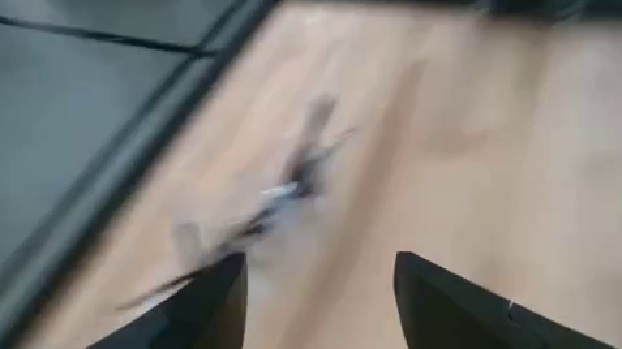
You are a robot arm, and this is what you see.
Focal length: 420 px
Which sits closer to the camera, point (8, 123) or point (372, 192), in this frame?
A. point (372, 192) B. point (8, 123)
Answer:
A. point (372, 192)
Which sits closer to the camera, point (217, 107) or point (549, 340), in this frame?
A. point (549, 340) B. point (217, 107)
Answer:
A. point (549, 340)
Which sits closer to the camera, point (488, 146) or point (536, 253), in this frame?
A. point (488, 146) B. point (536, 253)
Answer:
B. point (536, 253)
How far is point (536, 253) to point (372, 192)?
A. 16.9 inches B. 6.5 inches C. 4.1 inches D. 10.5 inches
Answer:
B. 6.5 inches
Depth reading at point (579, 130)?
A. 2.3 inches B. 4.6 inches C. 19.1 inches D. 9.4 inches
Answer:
C. 19.1 inches
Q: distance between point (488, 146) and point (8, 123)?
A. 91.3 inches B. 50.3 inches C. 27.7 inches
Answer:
A. 91.3 inches
